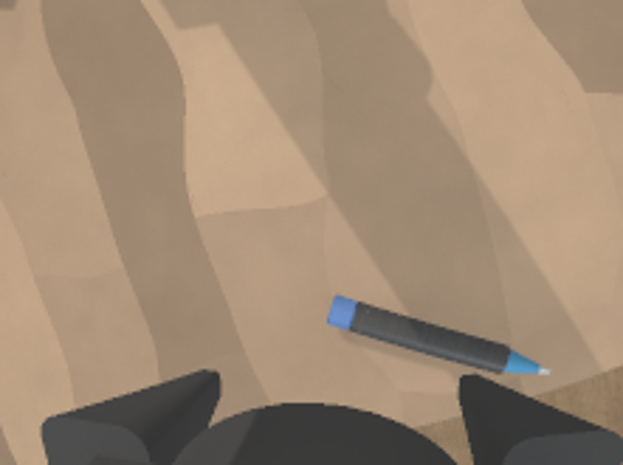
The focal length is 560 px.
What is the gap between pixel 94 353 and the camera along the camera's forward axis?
28.7 cm

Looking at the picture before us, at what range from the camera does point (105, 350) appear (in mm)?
286

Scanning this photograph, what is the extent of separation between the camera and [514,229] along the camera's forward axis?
24.9 cm

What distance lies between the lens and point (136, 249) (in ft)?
0.900

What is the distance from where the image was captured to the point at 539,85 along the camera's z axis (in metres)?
0.238

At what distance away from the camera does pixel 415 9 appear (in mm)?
240

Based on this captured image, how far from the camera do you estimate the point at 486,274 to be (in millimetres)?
254
